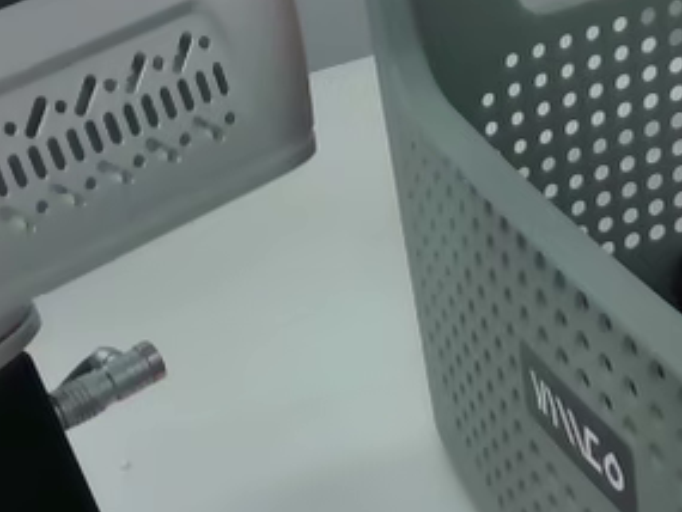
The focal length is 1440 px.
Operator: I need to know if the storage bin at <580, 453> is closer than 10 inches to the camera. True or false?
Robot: False
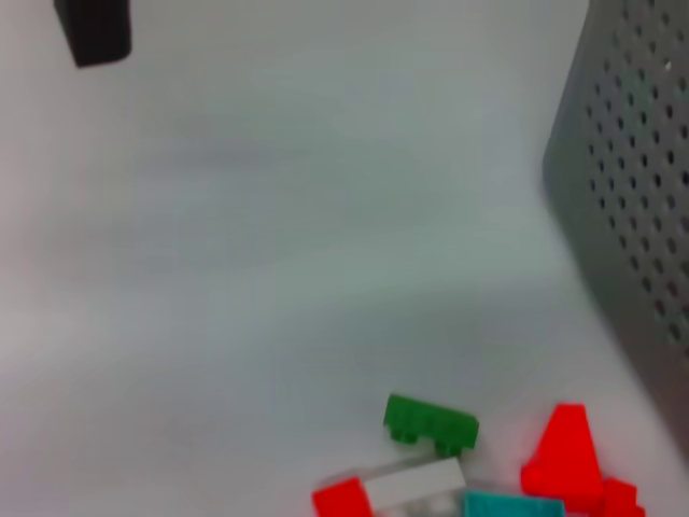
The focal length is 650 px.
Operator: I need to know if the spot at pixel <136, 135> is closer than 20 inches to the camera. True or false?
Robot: True
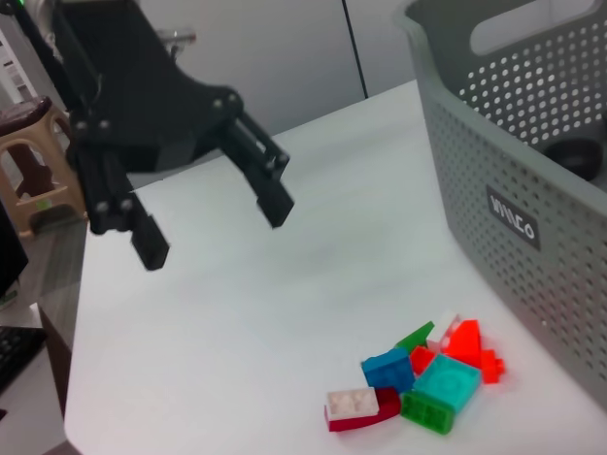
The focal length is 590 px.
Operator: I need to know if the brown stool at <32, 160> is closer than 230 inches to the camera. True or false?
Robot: True
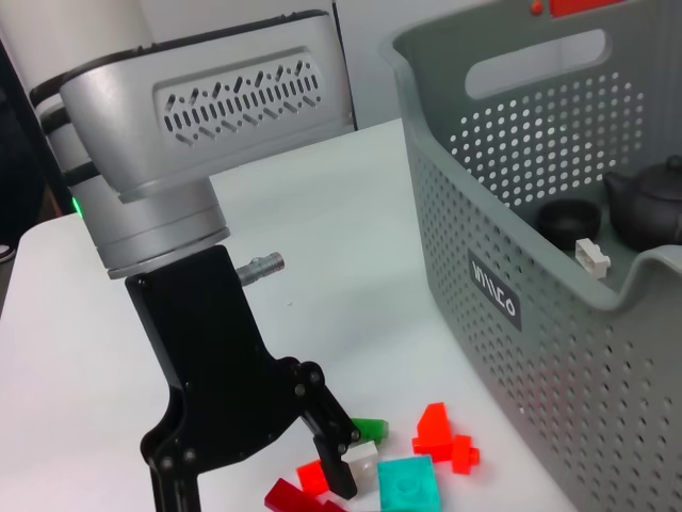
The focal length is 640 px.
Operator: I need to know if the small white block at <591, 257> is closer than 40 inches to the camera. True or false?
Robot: True
